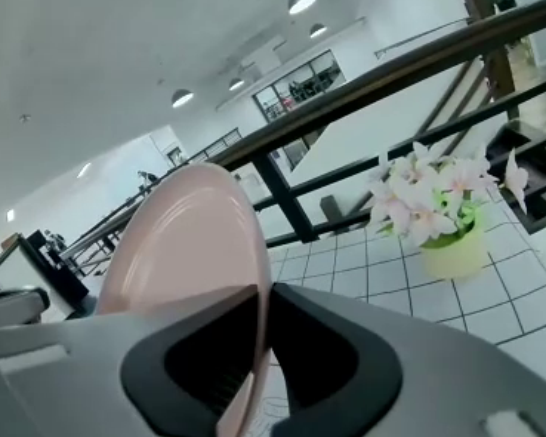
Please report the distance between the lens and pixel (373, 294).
around 356 mm

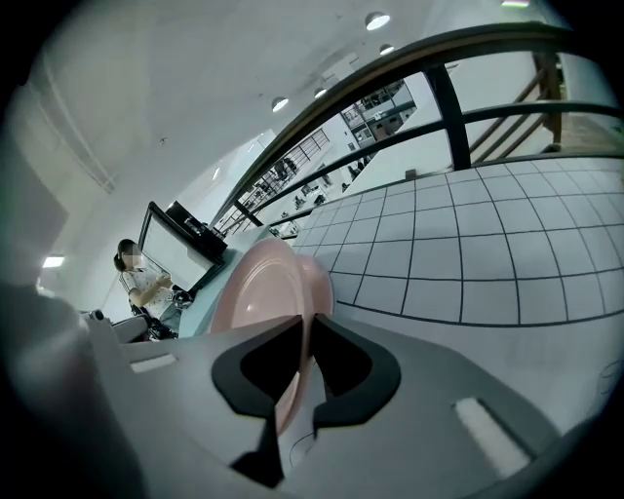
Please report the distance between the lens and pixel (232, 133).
around 3231 mm

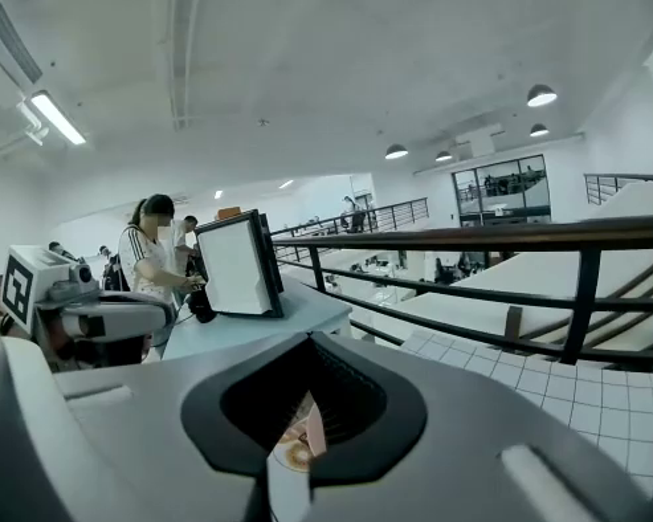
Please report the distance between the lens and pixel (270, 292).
around 824 mm

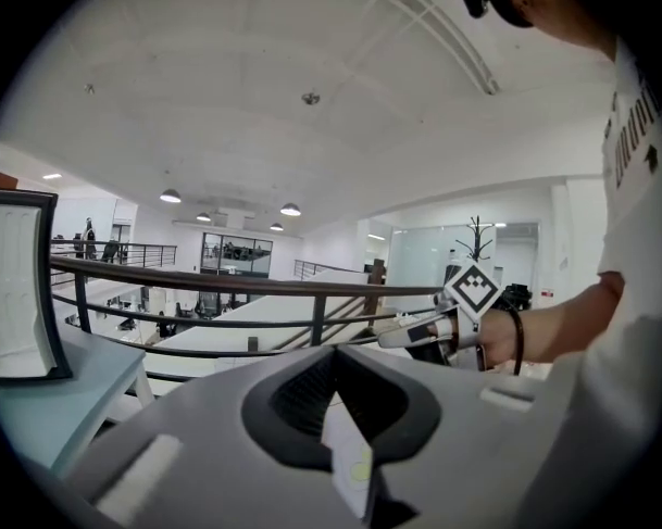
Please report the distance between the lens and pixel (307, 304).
around 2374 mm

